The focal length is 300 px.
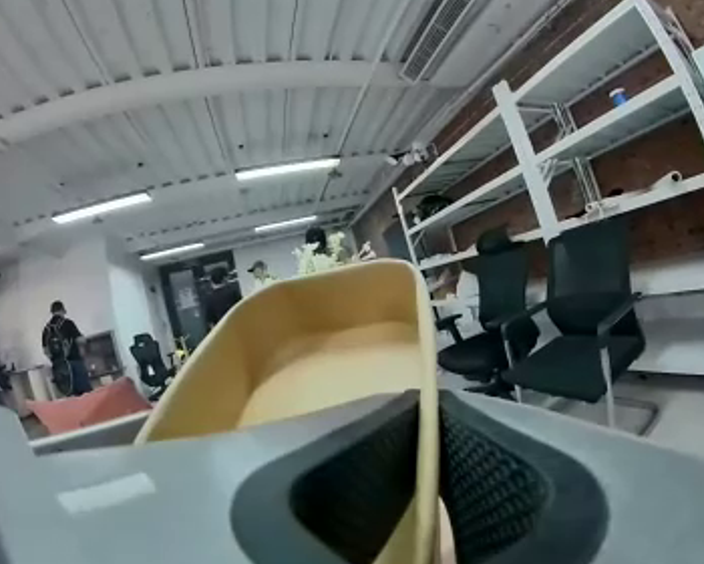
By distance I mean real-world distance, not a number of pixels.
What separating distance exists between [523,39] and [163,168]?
3967mm

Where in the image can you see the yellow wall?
(304, 379)

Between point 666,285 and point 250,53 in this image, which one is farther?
point 250,53

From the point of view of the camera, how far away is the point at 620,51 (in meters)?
0.934

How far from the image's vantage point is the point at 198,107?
2513mm

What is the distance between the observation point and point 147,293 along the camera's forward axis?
5380mm

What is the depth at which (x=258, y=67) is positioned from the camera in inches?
82.12

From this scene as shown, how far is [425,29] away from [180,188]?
139.44 inches

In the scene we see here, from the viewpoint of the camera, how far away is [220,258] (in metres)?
5.396

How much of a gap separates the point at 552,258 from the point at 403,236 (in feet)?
8.671

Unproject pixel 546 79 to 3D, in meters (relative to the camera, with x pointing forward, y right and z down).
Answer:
(1.232, 1.034, -1.130)

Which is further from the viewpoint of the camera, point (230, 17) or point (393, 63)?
point (393, 63)

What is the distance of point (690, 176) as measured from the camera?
3.184ft

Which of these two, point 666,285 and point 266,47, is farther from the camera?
point 266,47

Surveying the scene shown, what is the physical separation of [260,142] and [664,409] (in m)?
4.199

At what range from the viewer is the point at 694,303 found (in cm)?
110.3

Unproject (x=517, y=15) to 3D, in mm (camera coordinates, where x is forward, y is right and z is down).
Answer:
(1431, 1064, -1876)

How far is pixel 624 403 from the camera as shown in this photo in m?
1.128
